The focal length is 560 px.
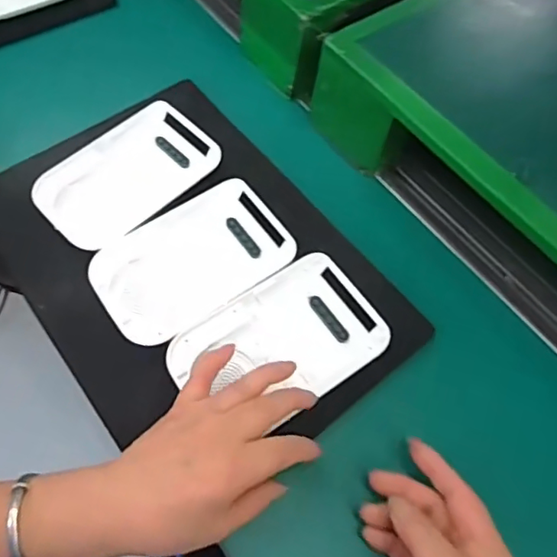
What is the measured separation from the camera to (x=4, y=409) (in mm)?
1184

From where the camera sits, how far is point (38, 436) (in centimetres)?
121.4

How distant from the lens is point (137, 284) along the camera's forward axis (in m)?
0.446

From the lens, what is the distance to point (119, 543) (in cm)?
33.6

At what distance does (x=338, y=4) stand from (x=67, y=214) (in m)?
0.304

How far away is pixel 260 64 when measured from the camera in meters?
0.576

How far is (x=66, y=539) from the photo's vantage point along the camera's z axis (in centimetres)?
33.0

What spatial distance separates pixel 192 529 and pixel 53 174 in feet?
1.000

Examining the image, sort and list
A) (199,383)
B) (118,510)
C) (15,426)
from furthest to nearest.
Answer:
(15,426) > (199,383) > (118,510)

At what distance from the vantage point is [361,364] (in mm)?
442

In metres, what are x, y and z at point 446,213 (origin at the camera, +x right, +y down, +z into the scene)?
(0.156, -0.064, 0.546)

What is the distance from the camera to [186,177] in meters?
0.498

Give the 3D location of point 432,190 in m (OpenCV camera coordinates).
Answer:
(0.145, -0.087, 0.552)

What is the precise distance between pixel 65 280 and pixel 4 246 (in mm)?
59

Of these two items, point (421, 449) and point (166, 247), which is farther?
point (166, 247)

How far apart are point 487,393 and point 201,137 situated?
34.9 centimetres

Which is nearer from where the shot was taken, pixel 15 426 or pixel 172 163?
pixel 172 163

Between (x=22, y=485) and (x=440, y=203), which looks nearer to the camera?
(x=22, y=485)

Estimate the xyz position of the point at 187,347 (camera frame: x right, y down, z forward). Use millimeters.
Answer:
(-70, 50, 425)

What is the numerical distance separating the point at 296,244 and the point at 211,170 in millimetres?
110

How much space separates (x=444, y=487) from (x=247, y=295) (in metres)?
0.188

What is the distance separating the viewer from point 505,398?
53.5 cm

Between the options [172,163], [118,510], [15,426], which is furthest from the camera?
[15,426]
